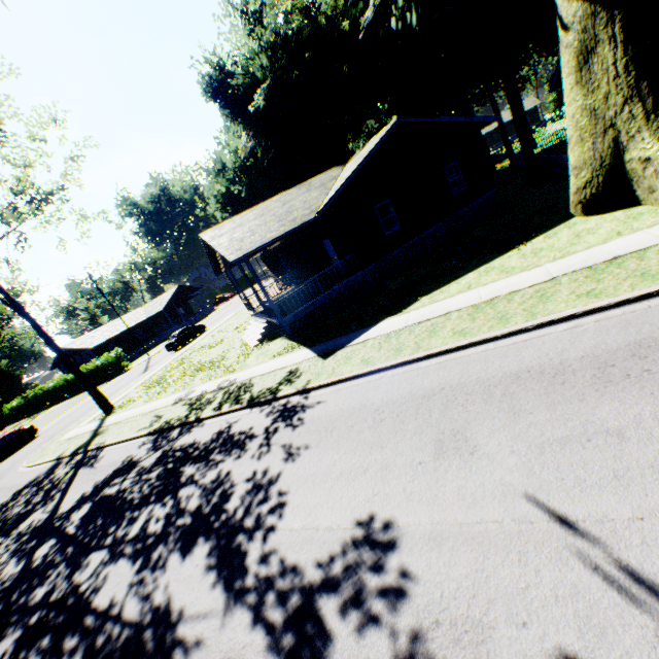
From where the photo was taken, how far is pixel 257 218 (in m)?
17.4

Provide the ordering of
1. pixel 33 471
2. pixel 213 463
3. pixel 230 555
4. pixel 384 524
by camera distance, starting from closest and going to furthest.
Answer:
pixel 384 524, pixel 230 555, pixel 213 463, pixel 33 471

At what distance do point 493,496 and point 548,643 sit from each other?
4.95 feet

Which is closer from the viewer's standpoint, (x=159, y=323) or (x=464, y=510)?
(x=464, y=510)

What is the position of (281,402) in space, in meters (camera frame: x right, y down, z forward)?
(-1.47, 2.23, 10.10)

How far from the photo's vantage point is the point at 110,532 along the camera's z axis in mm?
8102

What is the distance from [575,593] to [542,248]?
10377mm

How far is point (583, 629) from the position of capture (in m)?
2.83

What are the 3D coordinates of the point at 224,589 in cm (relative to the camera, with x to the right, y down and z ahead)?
(-158, 394, 499)

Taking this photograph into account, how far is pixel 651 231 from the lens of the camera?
8133 mm

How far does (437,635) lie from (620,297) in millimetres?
6681

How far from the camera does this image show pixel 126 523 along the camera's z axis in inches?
320

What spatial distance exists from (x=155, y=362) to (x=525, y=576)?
1420 inches

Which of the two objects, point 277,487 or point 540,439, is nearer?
point 540,439

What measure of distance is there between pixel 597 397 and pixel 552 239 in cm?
827

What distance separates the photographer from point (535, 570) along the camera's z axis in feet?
11.0

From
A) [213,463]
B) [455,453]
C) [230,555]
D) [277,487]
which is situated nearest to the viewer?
[455,453]

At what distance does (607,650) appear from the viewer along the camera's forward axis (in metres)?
2.67

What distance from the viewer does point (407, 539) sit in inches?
169

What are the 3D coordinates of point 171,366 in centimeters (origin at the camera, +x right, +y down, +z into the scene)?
(-1289, 298, 2688)

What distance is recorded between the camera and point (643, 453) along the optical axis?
384cm

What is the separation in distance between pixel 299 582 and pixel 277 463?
289cm

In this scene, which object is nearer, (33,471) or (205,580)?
(205,580)
